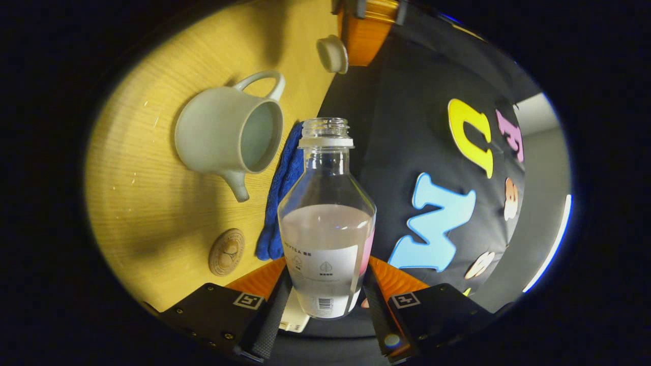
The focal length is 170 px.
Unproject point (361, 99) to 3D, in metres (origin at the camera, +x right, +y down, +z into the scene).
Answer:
(0.113, -0.324, 0.445)

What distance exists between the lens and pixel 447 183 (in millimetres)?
423

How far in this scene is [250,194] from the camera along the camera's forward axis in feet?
0.820

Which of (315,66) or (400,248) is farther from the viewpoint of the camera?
(400,248)

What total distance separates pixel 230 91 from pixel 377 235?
0.478m

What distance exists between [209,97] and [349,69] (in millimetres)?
597

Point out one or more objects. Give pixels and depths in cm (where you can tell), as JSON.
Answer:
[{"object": "lid", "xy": [331, 53]}, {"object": "bottle", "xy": [325, 223], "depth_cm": 7.9}]

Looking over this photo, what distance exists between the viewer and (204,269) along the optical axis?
14.3 cm

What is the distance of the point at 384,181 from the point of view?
433 mm

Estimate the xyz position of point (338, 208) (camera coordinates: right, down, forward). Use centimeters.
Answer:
(0.7, 1.2, 8.4)

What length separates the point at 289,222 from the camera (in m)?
0.084

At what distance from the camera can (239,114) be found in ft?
0.248

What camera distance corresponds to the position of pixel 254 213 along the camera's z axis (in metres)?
0.275

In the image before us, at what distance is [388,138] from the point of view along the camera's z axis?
0.433 metres

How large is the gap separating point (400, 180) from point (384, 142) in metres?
0.136

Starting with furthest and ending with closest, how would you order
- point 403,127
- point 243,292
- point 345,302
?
point 403,127 > point 345,302 > point 243,292

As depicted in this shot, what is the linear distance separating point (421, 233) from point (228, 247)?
1.675 ft

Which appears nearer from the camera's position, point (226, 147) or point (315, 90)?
point (226, 147)
